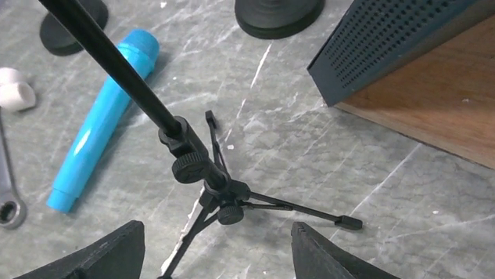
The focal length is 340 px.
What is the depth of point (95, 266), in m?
0.10
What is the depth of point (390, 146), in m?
0.32
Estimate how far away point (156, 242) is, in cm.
34.9
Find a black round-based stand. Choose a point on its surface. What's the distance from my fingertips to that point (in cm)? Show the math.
Where the fingertips would meet: at (215, 228), depth ≈ 14.9 cm
Black round-based stand: at (272, 19), depth ≈ 39.4 cm
Ahead = object depth − fingertip depth = 39.4 − 14.9 = 24.5 cm
Right of the fingertips ≈ 5.7 cm
Down from the fingertips ≈ -21.3 cm
Distance = √(ahead² + right² + down²) = √(24.5² + 5.7² + (-21.3)²) = 33.0 cm
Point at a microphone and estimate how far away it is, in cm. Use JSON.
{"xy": [138, 46], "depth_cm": 39.8}
